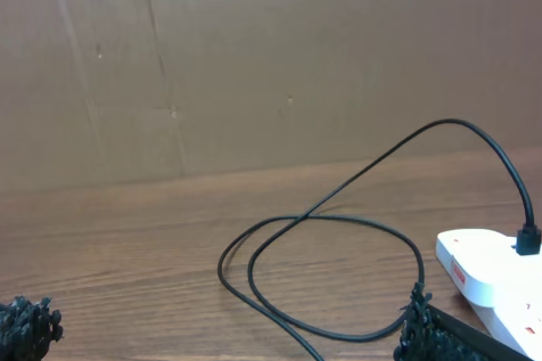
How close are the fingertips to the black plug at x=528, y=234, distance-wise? 27.7 cm from the fingertips.
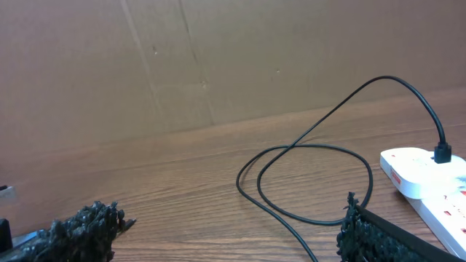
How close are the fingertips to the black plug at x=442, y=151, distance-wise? 28.1 cm from the fingertips.
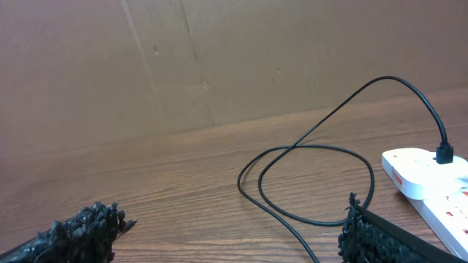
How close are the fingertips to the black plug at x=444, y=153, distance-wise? 28.1 cm from the fingertips.
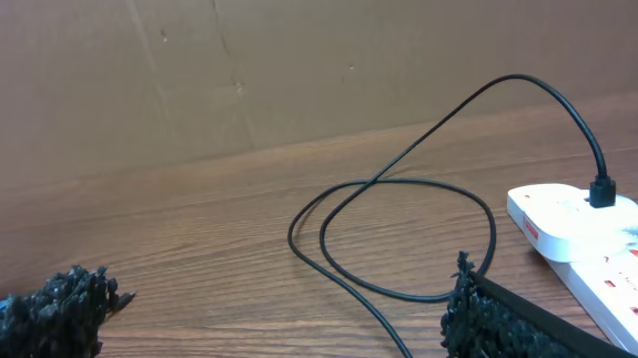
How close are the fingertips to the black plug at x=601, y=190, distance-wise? 28.1 cm from the fingertips.
